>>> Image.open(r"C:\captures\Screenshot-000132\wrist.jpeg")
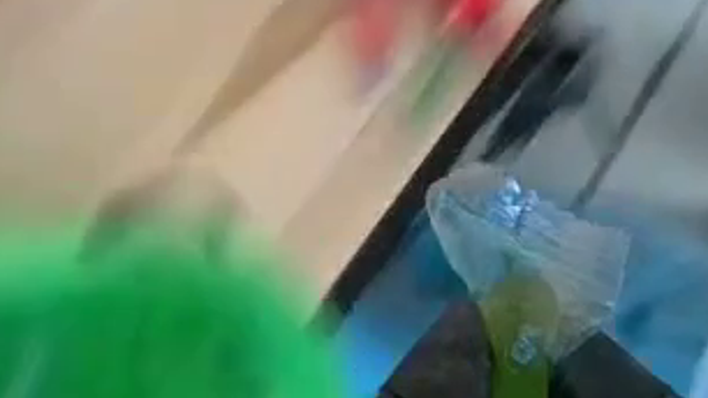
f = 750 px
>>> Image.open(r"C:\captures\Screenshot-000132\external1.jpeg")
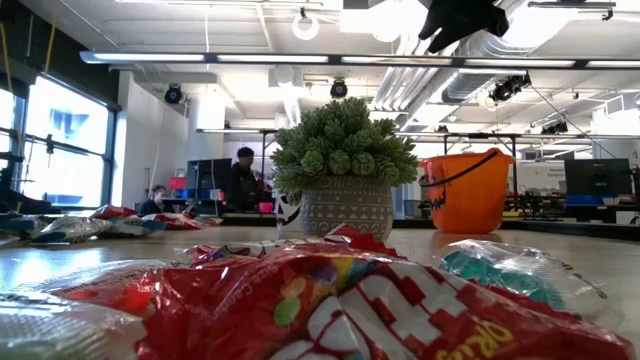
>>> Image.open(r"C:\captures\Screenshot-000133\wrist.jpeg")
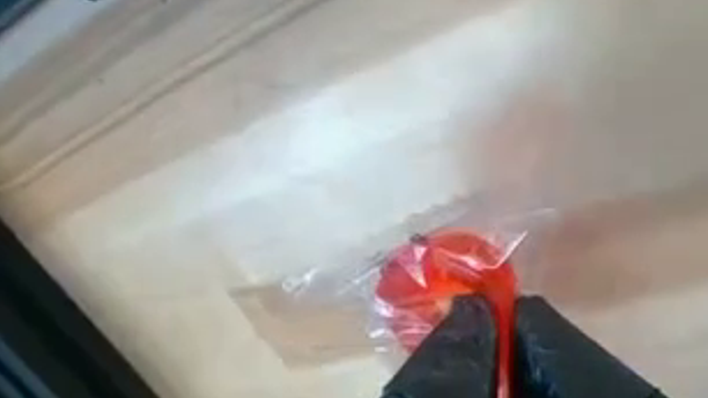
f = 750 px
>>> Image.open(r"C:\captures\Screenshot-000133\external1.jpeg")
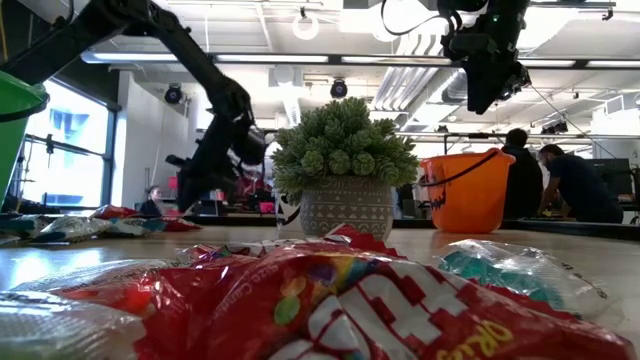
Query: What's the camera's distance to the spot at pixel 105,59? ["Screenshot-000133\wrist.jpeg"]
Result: About 5.8 in
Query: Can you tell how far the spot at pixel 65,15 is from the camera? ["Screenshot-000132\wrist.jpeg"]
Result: About 11.1 in
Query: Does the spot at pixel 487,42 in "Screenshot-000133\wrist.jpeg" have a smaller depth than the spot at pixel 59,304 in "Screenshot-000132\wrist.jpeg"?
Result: Yes
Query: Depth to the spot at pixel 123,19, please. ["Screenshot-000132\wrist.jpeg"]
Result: About 11.7 in
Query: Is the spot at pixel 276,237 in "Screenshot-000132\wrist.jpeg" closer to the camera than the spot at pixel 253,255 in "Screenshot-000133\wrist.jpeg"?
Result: No
